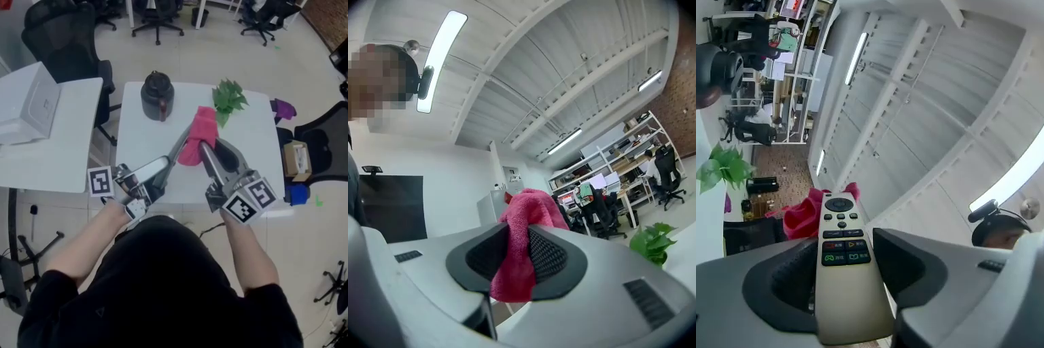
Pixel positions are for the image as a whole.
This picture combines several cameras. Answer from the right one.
How far away from the viewer does pixel <846, 112> sit (meters)? Use a full sentence.
Seen from the camera, pixel <846, 112> lies at a depth of 3.23 m.
what depth is pixel <825, 61> at
[meters] Use a full sentence.
Pixel <825, 61> appears at a camera distance of 3.05 m.
What is the depth value of pixel <785, 195> (meters)? Use a full sentence.
The distance from the camera to pixel <785, 195> is 3.82 m.
Does pixel <935, 84> or pixel <805, 61> sit farther from the camera? Use a full sentence.
Of pixel <935, 84> and pixel <805, 61>, the one farther from the camera is pixel <805, 61>.
